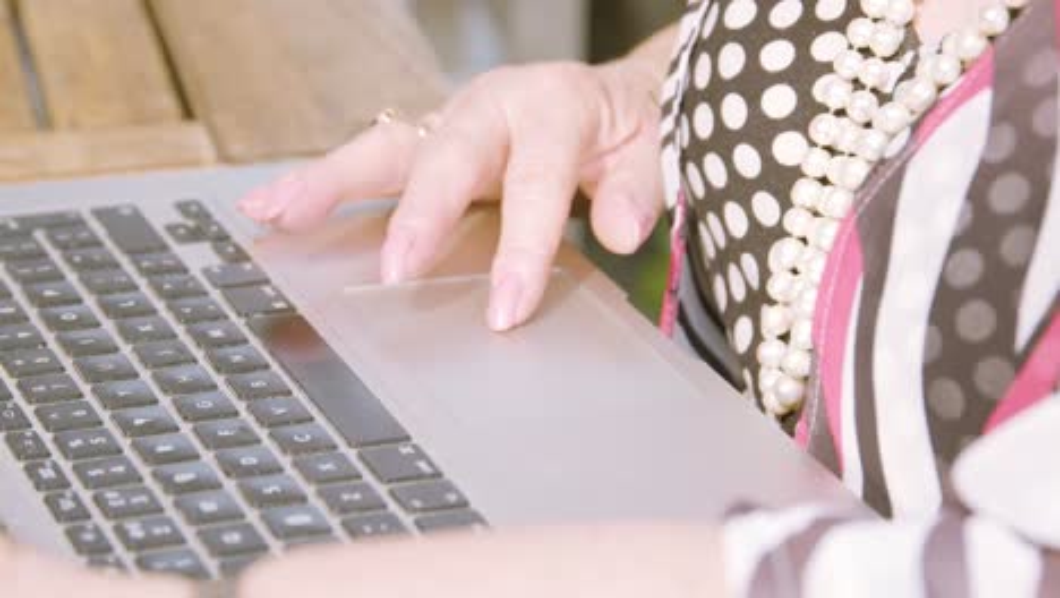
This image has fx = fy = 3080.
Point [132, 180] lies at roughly 125.5 cm from the camera.
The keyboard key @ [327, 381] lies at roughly 105.7 cm from the camera.
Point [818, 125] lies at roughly 112.4 cm from the camera.
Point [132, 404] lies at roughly 103.6 cm from the camera.
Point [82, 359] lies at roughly 107.7 cm from the camera.
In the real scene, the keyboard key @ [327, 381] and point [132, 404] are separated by 6.8 cm, point to point.
